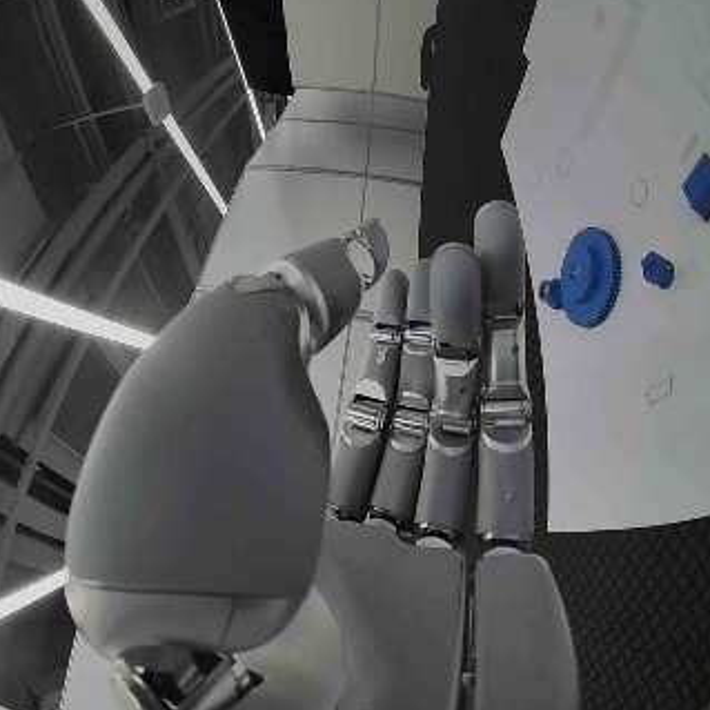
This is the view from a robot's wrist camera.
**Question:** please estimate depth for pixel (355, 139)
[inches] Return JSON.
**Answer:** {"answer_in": 75.9}

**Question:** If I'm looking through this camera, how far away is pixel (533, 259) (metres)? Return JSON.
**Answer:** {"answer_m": 0.295}

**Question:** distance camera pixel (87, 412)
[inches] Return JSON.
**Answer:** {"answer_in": 70.9}

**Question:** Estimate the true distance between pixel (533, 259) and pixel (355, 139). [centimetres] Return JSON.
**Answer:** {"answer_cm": 199.5}

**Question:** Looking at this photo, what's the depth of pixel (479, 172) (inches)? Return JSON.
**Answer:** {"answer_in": 18.0}

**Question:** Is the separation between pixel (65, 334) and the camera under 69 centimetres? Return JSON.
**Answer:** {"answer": false}

